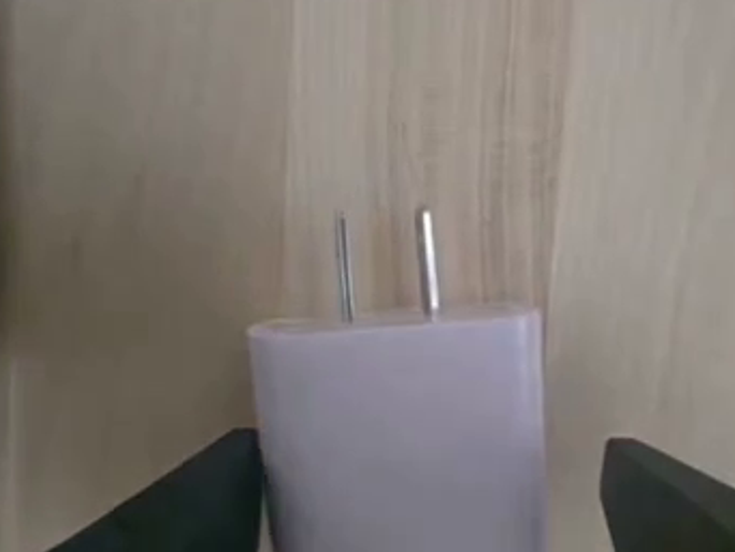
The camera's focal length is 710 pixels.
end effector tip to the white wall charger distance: 18 mm.
